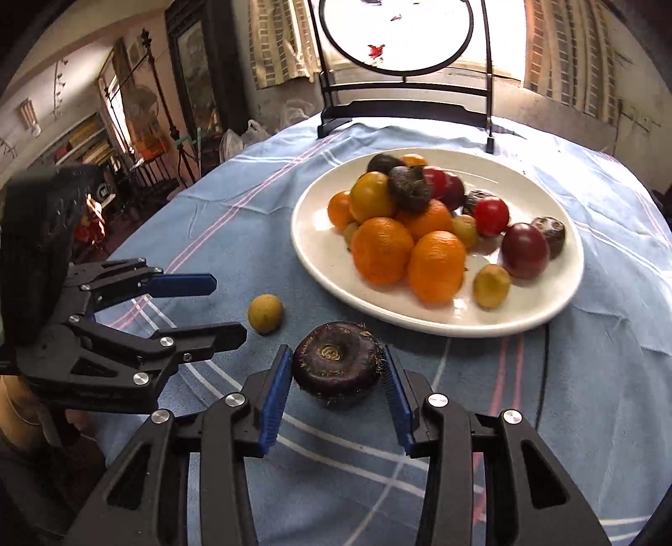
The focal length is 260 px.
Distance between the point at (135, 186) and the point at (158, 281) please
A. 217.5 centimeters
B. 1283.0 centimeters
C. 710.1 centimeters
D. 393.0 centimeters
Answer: D. 393.0 centimeters
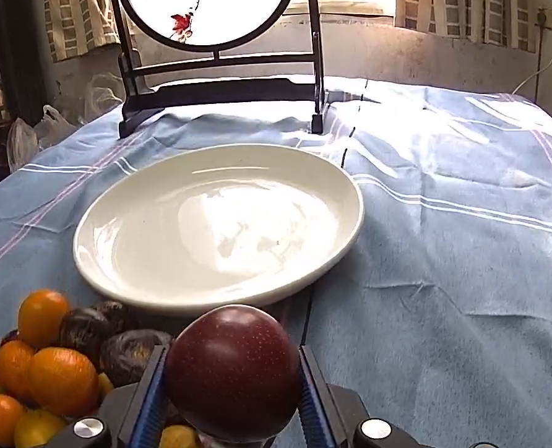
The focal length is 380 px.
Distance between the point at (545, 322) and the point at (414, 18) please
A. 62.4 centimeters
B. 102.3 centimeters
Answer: B. 102.3 centimeters
